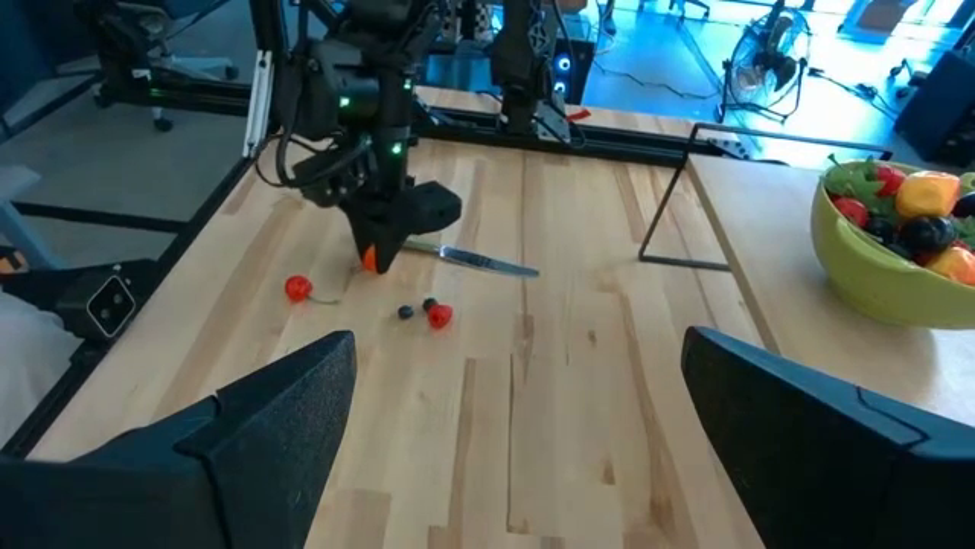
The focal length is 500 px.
From the viewpoint of someone looking back toward the camera, is the red berry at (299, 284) on their right or left?
A. left
B. right
-> B
If the gripper's lateral error is its position minus the red berry's, with rightward positive in the camera view, is that error positive or negative?
A. positive
B. negative
-> A
